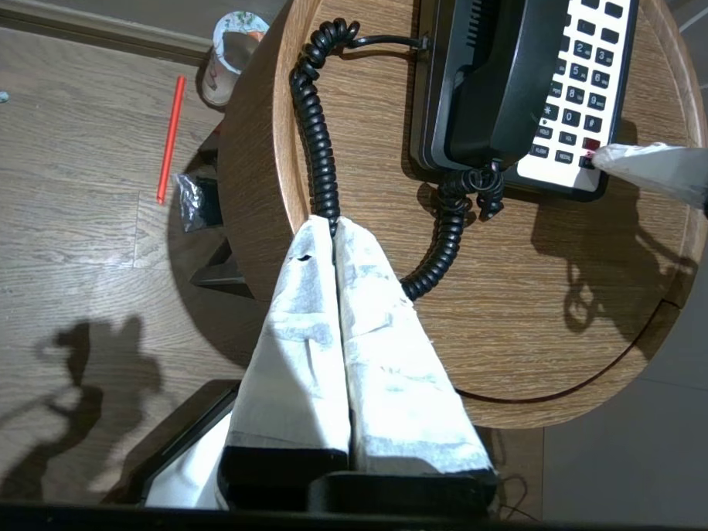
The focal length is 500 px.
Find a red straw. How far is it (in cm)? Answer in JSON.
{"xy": [181, 79], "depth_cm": 91.7}
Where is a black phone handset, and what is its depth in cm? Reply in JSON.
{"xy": [511, 79], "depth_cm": 29.1}
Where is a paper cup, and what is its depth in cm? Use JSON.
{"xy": [239, 29], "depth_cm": 76.6}
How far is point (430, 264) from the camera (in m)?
0.336
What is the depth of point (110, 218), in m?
0.859
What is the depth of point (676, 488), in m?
0.872
